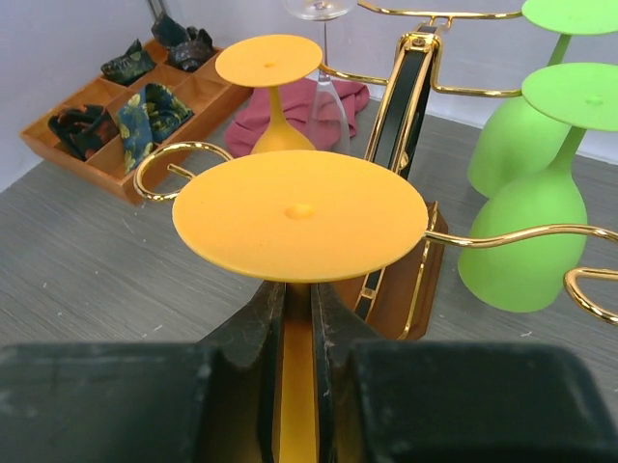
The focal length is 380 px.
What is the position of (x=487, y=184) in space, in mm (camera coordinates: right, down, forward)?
(188, -52, 387)

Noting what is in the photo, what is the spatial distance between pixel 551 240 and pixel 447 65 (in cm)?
41.9

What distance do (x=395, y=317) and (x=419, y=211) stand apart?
0.319 metres

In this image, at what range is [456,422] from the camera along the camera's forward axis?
30 mm

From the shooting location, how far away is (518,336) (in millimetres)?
404

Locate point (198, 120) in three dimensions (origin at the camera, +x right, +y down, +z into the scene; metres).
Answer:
(-0.169, -0.185, 0.605)

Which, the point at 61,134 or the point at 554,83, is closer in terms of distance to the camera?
the point at 554,83

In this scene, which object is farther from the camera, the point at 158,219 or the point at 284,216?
the point at 158,219

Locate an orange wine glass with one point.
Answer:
(299, 214)

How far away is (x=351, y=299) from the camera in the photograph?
0.425m

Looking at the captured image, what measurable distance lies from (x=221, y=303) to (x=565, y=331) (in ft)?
1.263

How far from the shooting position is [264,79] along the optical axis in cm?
25.7

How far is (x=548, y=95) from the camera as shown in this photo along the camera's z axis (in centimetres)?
21.3

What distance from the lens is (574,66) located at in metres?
0.232

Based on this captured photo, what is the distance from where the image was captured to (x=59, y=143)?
588 millimetres

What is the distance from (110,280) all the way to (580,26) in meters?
0.544

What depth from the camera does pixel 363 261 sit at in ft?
0.318

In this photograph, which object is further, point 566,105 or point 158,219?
point 158,219
